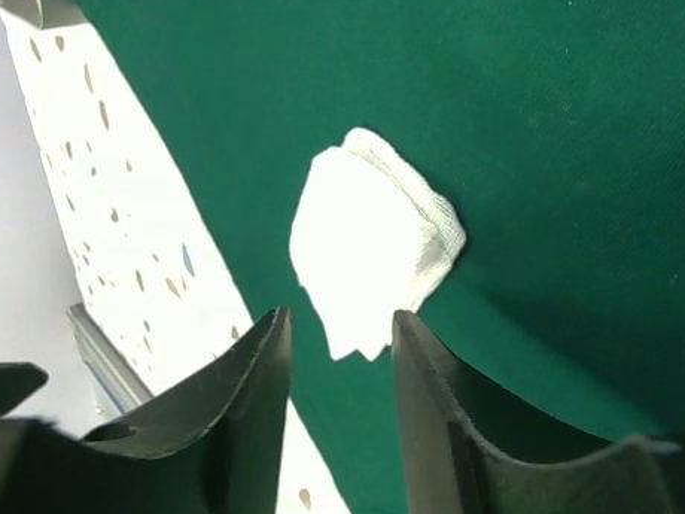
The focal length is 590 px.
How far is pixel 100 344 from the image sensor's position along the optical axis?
0.59 m

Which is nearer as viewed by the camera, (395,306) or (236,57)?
(395,306)

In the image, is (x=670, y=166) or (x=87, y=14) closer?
(x=670, y=166)

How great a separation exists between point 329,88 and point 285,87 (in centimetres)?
2.3

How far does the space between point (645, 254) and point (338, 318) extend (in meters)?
0.11

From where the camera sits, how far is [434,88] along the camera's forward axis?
0.14 m

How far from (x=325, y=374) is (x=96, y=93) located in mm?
220

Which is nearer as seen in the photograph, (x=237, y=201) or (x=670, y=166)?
(x=670, y=166)

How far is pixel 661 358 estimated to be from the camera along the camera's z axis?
123 millimetres

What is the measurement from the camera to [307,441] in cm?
28.6

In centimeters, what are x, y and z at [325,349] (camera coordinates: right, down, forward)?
(-0.7, 3.7, 23.4)

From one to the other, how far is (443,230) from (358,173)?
0.103 feet

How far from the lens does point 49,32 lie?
36.5 cm

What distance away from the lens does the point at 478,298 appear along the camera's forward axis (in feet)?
0.52

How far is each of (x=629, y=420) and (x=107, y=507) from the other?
128mm

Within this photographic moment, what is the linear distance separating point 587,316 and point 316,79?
0.10 meters

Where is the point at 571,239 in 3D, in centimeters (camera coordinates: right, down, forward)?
(5.1, -0.4, 12.9)

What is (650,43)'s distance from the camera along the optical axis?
102 mm

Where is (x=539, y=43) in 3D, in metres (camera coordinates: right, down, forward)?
(0.040, -0.043, 0.118)

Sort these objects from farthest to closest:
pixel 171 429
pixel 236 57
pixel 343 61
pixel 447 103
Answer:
pixel 236 57 > pixel 343 61 > pixel 447 103 > pixel 171 429

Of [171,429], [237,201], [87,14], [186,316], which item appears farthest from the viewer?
[186,316]

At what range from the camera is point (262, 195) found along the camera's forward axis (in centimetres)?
22.6

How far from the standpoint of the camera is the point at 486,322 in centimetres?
15.9
